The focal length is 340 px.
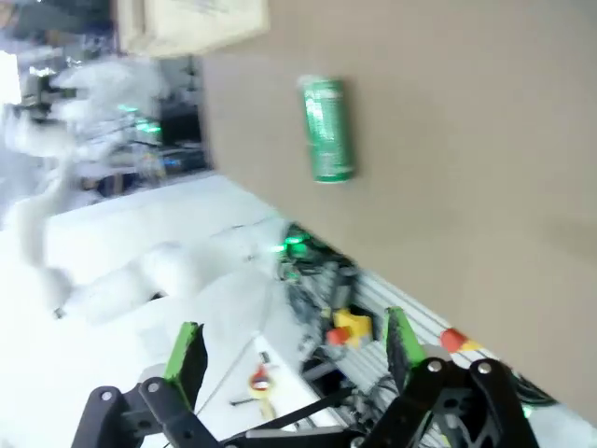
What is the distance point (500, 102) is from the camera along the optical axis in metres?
0.24

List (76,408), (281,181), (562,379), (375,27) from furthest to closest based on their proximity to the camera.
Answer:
1. (76,408)
2. (281,181)
3. (375,27)
4. (562,379)

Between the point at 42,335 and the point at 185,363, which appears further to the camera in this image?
the point at 42,335

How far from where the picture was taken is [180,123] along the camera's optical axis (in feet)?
9.62

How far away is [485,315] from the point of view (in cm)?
32.3

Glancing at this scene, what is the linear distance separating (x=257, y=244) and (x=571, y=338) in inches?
28.70

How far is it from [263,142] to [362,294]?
1.308 feet

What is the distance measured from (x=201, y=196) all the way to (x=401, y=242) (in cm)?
155.1

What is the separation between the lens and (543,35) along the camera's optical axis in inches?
7.27

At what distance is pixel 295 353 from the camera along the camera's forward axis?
3.428 ft

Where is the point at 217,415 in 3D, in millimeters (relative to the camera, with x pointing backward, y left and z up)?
(-2095, 577, -1322)

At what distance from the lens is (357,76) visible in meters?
0.38

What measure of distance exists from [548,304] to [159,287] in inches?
30.20

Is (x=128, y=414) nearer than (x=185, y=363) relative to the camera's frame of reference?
Yes

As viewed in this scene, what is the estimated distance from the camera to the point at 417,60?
303 mm

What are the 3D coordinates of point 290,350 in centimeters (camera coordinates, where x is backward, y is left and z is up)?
(-106.0, 2.7, -39.7)

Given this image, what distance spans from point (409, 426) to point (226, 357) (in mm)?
2401

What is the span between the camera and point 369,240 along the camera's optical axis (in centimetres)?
46.5

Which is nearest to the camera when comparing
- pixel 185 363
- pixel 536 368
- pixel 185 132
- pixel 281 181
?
pixel 185 363

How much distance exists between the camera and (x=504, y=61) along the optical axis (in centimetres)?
22.6

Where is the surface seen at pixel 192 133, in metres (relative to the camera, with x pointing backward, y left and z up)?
(-3.044, 1.024, 0.927)

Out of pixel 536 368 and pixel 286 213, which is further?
pixel 286 213

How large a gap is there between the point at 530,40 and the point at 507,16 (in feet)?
0.10
